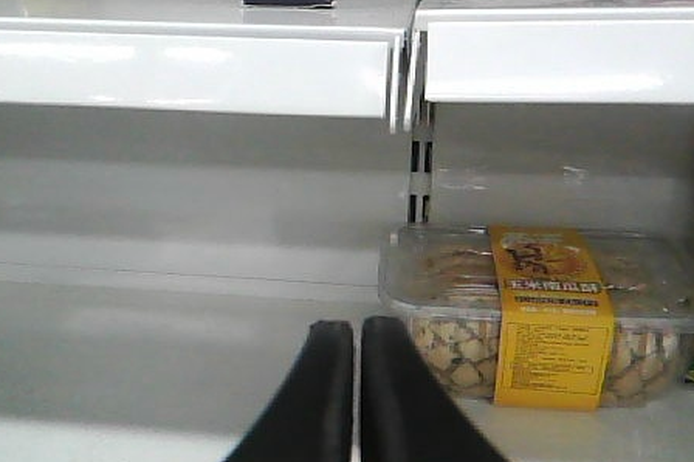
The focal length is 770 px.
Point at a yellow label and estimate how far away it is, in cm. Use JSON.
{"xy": [558, 317], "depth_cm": 51.2}
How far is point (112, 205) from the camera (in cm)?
71.0
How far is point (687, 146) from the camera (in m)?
0.629
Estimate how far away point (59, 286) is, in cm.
73.9
